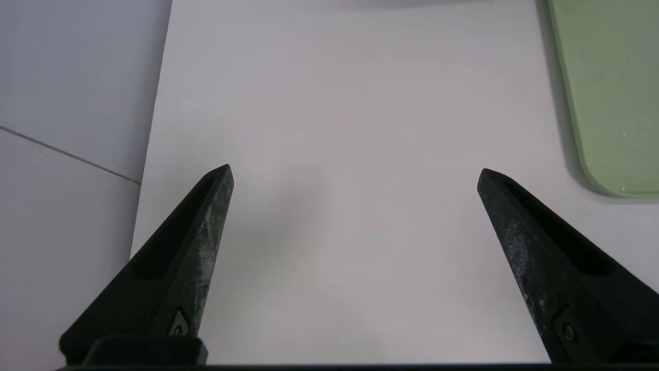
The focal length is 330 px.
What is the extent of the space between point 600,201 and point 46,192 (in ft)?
1.52

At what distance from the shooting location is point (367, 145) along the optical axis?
1.065 ft

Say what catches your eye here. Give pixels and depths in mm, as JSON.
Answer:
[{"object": "grey wall panel", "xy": [67, 103], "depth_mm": 280}]

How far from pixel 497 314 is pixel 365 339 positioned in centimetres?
11.1

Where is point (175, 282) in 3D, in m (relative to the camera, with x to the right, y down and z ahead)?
(-0.035, 0.021, 0.075)

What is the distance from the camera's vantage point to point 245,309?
0.973 ft

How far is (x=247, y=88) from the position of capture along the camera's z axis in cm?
35.7

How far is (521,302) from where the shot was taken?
10.74 inches

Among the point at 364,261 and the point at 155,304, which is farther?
the point at 364,261

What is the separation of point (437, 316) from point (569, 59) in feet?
0.91

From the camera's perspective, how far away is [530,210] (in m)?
0.09

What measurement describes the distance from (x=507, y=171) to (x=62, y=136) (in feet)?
1.28

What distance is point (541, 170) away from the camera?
0.30m

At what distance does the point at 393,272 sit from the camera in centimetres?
29.1

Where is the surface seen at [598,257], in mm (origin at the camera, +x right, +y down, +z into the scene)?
(63, 16, 77)

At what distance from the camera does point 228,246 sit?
0.31 meters

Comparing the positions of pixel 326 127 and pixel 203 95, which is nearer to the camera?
pixel 326 127

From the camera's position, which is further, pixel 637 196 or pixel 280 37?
pixel 280 37
